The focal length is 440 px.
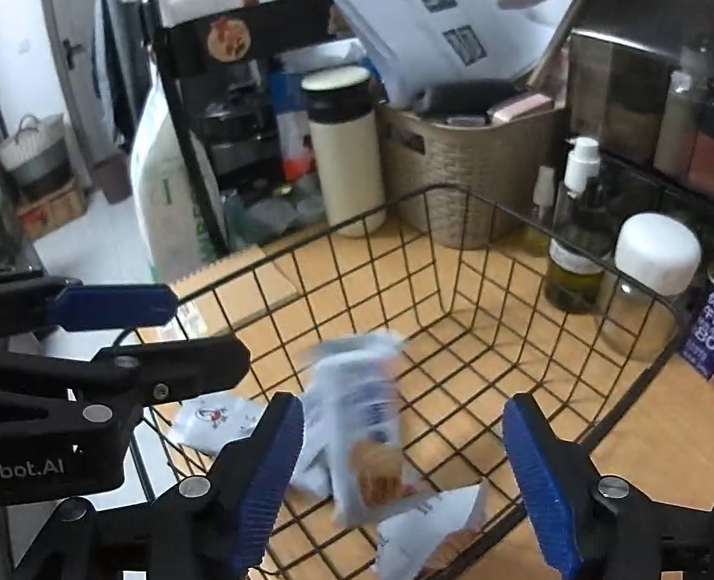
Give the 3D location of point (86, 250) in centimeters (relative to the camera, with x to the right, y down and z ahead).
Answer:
(-149.5, -20.8, 208.2)

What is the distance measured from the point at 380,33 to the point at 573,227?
0.241 meters

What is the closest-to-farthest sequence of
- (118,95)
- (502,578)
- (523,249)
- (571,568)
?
(571,568), (502,578), (523,249), (118,95)

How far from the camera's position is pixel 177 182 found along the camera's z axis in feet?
1.483

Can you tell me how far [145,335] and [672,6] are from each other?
23.24 inches

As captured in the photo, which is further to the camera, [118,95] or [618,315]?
[118,95]

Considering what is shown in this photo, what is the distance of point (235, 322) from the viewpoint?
401mm

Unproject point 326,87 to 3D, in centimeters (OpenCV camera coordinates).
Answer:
(-3.2, -18.7, 37.7)

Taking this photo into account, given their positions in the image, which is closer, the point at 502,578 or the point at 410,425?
the point at 502,578

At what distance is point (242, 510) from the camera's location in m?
0.076

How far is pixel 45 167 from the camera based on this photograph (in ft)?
7.090

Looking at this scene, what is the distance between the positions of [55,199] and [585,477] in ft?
10.019

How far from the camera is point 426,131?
38.2cm

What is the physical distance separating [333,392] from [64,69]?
3.049m

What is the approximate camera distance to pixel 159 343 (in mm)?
120

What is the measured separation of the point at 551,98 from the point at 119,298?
16.62 inches

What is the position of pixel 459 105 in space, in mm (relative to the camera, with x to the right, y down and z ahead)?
(90, -167, 366)

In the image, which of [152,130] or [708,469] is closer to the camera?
[708,469]

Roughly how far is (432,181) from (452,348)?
0.166 metres

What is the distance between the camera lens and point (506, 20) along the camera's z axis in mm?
471

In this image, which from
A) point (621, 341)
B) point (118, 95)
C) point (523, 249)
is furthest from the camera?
point (118, 95)

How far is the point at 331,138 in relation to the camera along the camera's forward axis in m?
0.410

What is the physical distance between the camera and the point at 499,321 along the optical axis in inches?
14.49
